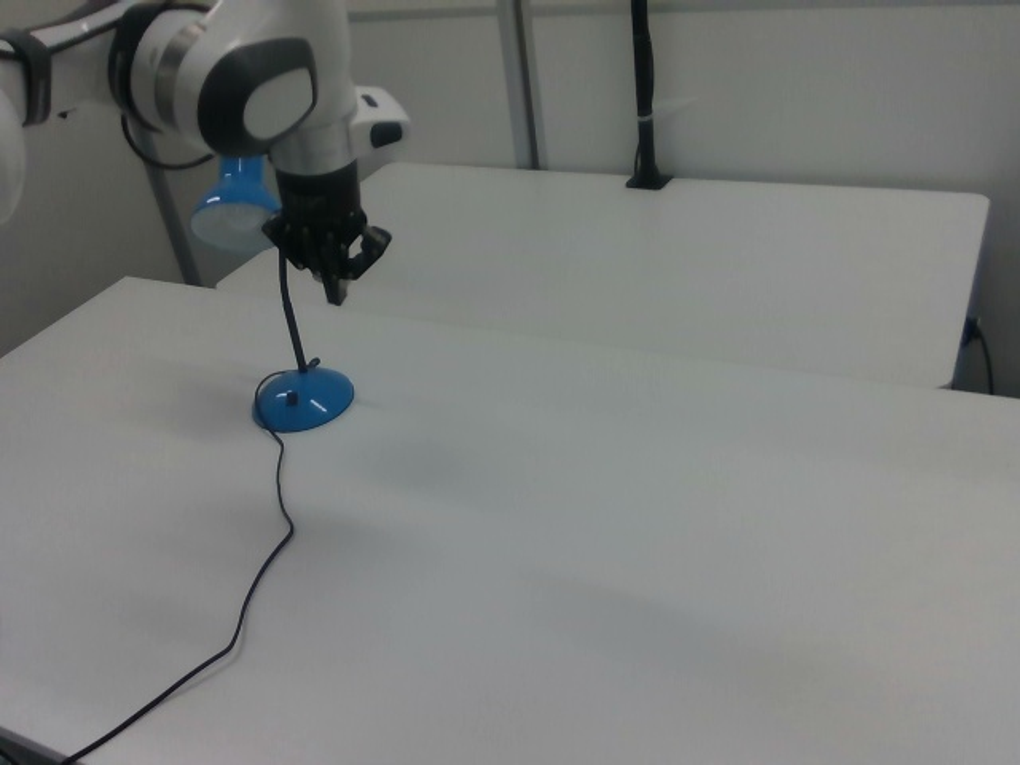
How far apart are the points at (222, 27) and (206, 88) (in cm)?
5.1
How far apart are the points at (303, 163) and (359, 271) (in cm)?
14.6
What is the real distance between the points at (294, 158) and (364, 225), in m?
0.11
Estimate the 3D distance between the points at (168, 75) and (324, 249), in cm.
26.5
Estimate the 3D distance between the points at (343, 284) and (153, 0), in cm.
31.9
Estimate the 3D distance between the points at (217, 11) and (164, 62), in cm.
5.6
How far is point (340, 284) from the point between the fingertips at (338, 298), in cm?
3.0
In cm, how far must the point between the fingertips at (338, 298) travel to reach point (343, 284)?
3.2
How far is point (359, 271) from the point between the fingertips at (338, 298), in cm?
6.6
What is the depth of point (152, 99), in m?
0.73
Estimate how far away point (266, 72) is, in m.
0.72
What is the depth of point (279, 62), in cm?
73.3
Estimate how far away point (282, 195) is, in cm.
89.2
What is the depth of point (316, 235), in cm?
94.2
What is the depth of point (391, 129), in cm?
87.3
